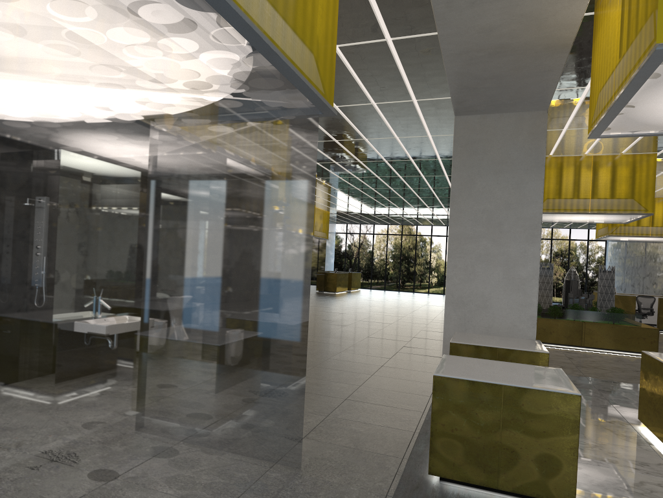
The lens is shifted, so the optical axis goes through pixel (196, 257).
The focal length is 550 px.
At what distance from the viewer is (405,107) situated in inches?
499

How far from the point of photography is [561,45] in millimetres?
7506

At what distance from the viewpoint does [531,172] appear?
1061 centimetres

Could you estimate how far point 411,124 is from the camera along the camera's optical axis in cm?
1415

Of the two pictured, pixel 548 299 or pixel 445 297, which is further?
pixel 548 299

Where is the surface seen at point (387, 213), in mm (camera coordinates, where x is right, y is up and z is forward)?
(13270, 3091, 38505)

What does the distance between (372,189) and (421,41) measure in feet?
61.0

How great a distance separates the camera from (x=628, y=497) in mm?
5719

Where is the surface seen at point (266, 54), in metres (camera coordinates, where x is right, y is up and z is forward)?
(0.55, 1.59, 4.33)

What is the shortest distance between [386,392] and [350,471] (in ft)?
13.7

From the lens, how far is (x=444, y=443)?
18.7 feet

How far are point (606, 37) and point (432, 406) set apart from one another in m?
4.87

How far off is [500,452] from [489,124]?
25.2 ft

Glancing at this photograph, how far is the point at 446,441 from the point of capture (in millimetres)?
5704

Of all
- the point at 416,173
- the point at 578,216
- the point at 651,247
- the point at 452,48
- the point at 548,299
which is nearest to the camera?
the point at 452,48

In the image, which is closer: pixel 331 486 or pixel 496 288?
pixel 331 486

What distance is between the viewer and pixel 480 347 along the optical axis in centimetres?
822

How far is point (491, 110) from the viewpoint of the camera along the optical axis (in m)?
10.7

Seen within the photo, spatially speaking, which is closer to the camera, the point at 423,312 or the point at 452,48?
the point at 452,48

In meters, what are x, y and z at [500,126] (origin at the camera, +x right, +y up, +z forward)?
(5.97, 2.58, 10.87)

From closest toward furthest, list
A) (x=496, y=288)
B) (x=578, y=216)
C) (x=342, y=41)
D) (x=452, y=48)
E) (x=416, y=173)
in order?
(x=452, y=48) → (x=342, y=41) → (x=496, y=288) → (x=578, y=216) → (x=416, y=173)

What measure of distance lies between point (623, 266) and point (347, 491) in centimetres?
4079

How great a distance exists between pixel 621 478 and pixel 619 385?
678cm
